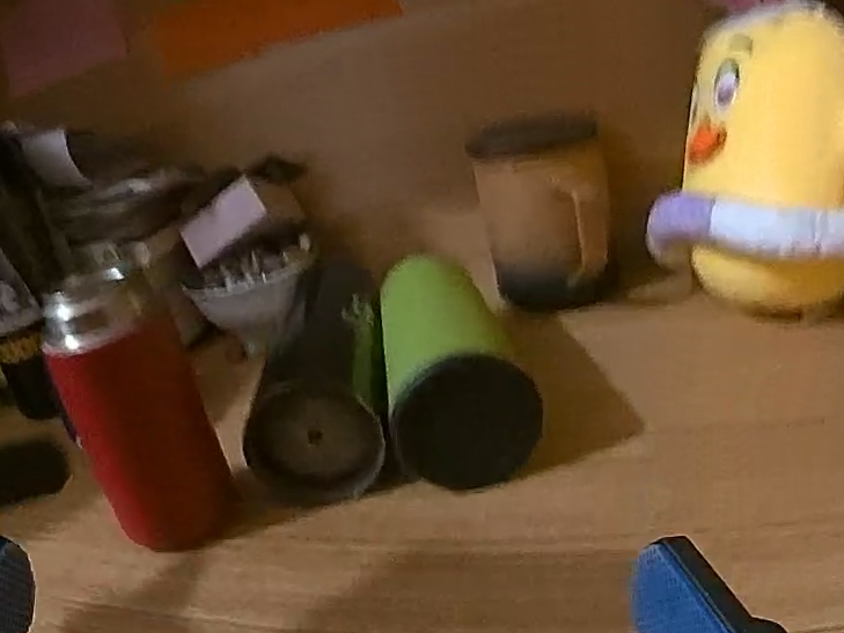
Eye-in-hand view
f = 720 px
Question: Between the red flask and the tan mug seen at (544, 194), which would max() with key set to pixel x return, the red flask or the tan mug?
Answer: the tan mug

Question: If a sideways scanning beam hits the tan mug after the red flask, is it travelling toward the right or left?
Answer: right

Question: Suppose you tipped the photo onto its side so its top edge faced right. Which of the tan mug or the red flask would sit nearer the right edge?
Answer: the tan mug

